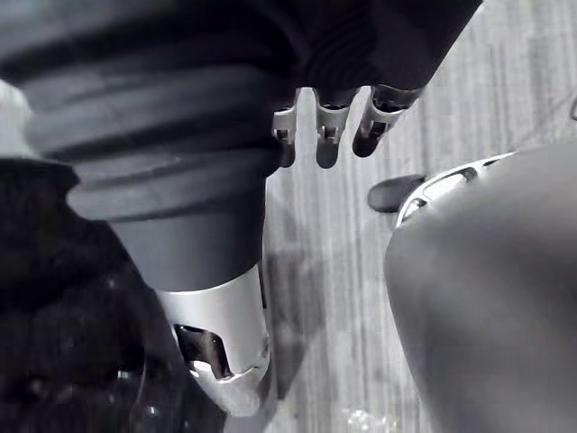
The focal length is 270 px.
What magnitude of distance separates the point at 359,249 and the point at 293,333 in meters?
0.25

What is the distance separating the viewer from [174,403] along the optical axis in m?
0.39

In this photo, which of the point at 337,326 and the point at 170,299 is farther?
the point at 337,326

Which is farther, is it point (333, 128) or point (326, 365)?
point (326, 365)

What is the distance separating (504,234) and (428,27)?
0.07 meters

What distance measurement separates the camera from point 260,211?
2.62 inches

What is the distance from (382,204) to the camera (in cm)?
52.4

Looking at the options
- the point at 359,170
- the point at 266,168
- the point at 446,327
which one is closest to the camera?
the point at 266,168

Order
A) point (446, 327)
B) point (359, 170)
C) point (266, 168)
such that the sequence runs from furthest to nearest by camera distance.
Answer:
1. point (359, 170)
2. point (446, 327)
3. point (266, 168)

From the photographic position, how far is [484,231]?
9.2 cm

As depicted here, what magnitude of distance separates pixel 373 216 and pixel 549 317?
480 mm

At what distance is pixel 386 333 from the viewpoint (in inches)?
21.54

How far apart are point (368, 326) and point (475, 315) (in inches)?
19.35

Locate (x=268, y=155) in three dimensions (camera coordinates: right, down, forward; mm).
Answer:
(-3, -16, 61)

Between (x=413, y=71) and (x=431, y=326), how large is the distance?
0.304 feet

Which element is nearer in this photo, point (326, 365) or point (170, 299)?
point (170, 299)

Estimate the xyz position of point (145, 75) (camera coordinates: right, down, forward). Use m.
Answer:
(-0.022, -0.024, 0.043)

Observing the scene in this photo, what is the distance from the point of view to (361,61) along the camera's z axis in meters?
0.08

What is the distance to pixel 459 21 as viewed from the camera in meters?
0.07

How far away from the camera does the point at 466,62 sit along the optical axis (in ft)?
1.66

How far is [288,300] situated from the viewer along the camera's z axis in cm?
63.0

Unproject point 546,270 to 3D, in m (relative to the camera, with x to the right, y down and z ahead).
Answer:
(0.093, 0.015, 0.094)

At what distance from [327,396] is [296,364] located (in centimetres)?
9.3
